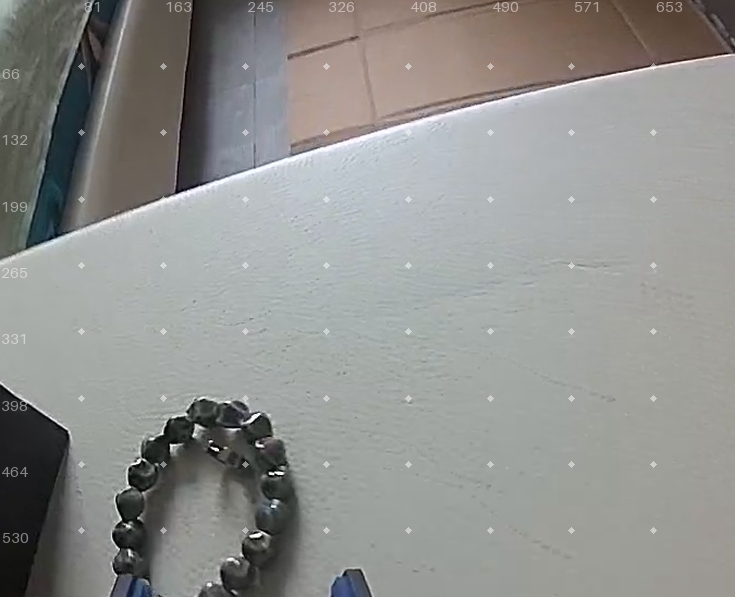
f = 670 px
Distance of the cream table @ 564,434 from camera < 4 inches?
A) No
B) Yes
A

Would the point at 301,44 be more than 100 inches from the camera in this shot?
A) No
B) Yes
A

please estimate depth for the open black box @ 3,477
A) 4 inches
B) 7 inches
B

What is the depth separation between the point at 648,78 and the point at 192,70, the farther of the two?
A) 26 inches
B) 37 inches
B

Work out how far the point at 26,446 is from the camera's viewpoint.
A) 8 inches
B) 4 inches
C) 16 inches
A

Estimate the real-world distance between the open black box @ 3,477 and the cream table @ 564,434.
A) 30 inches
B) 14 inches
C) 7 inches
C

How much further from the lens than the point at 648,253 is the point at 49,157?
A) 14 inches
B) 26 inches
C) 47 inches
A

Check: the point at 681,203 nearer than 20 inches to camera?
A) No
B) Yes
B

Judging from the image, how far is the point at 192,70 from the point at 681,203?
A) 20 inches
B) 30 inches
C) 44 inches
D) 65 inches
C

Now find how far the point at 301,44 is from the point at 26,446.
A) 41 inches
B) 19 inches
A

